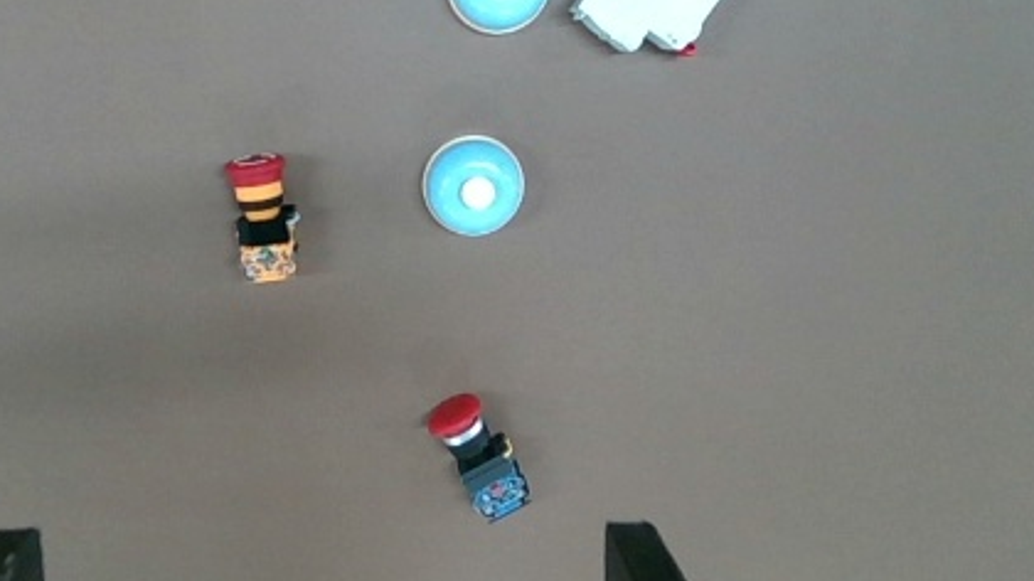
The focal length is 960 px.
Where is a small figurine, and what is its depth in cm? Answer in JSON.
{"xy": [488, 468], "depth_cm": 61.5}
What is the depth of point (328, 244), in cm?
62.3
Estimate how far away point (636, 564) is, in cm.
13.3
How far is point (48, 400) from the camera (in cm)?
64.0
